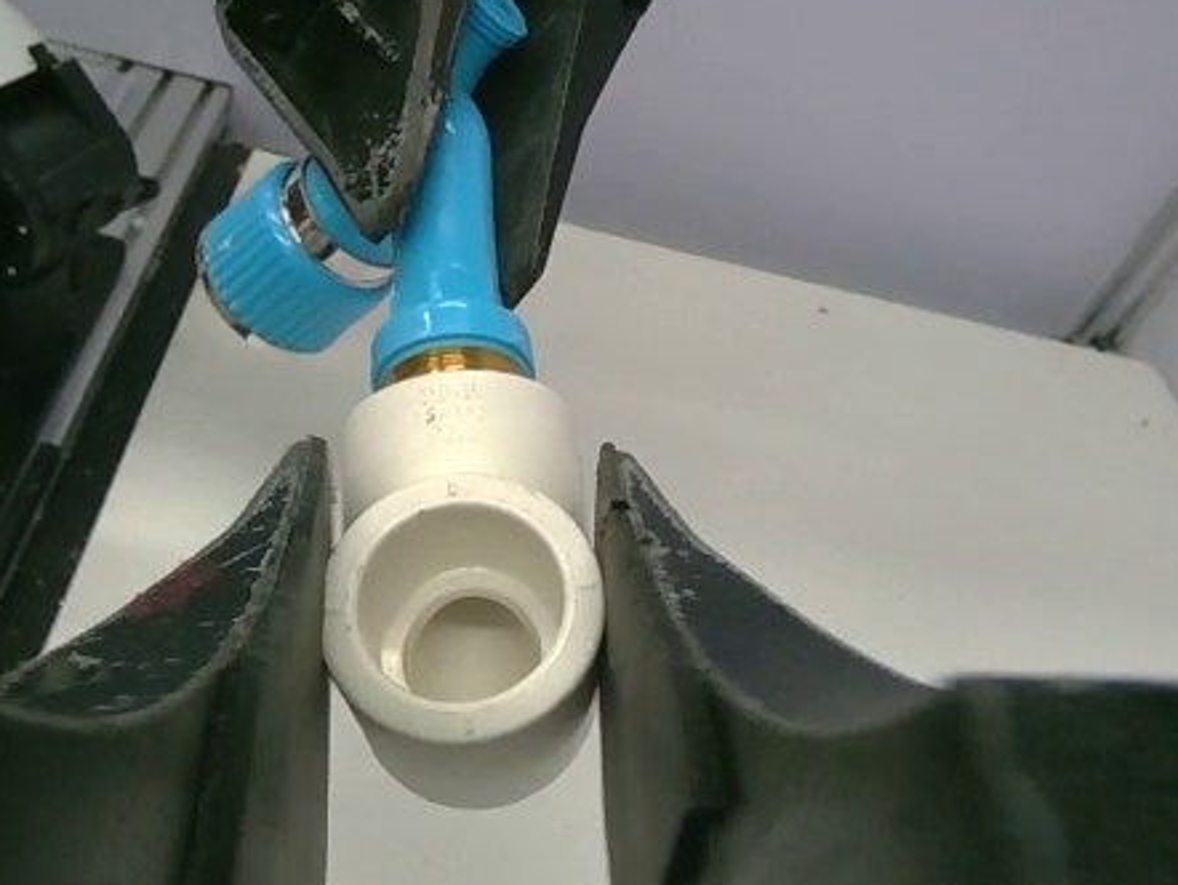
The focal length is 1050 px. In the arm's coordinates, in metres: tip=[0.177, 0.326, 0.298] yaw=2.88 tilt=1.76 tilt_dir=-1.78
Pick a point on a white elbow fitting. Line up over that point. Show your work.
White elbow fitting: at (465, 587)
Going straight down, the gripper lands at: (482, 478)
Gap right in the image: about -0.003 m
Gap up in the image: about -0.021 m
Image right, in the arm's axes = (cos(yaw), sin(yaw)) = (cos(2.88), sin(2.88)) = (-0.966, 0.259)
Image up, in the arm's axes = (-sin(yaw), cos(yaw)) = (-0.259, -0.966)
Move = gap right * image right + gap up * image up = -0.003 * (-0.966, 0.259) + (-0.021) * (-0.259, -0.966) = (0.008, 0.020) m
New position = tip + move = (0.177, 0.326) + (0.008, 0.020) = (0.185, 0.346) m
Distance to move = sqrt(0.008^2 + 0.020^2) = 0.022 m
Lined up before the move (within 0.02 m)? 0.022 >= 0.02, so no
